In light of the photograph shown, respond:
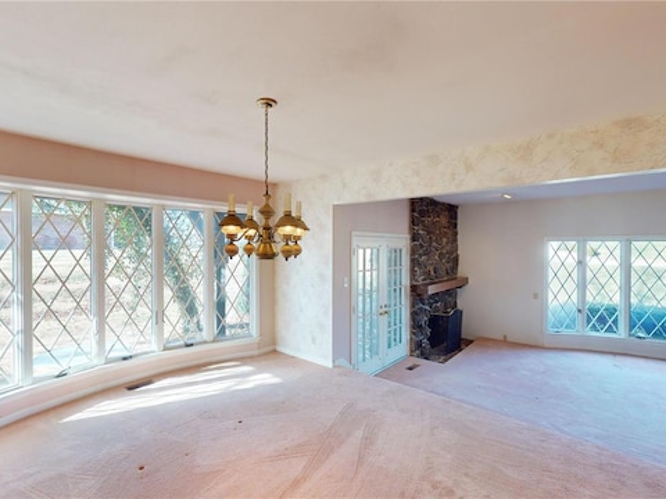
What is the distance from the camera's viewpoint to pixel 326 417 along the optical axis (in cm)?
318

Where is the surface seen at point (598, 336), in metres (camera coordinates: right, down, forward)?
(4.75, 1.56, 6.55)

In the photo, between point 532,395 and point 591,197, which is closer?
point 532,395

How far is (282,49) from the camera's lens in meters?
1.67

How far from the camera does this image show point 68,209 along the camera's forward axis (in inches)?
131

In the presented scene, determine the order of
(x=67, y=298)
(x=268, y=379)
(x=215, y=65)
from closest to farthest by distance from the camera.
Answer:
(x=215, y=65) < (x=67, y=298) < (x=268, y=379)

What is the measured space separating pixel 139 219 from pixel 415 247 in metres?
4.56

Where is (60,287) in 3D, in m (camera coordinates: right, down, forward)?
(-2.74, 0.38, 3.24)

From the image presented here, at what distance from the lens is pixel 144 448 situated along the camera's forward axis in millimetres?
2560

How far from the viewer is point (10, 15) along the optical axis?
135 centimetres

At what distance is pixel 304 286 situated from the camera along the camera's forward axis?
4833 millimetres

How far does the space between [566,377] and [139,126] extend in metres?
6.17

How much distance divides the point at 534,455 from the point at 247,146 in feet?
11.6

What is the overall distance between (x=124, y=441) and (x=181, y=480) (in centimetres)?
76

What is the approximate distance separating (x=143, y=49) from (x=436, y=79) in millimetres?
1585

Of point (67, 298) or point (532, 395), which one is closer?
point (67, 298)

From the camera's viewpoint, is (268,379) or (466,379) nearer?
(268,379)

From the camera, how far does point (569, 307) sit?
22.5ft

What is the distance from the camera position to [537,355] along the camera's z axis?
625 centimetres

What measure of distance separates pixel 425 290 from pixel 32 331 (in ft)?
17.8

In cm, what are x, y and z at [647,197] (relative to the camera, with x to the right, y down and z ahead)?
(526, -88, 618)

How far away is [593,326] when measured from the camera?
6681mm

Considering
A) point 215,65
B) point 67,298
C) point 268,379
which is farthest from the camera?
point 268,379
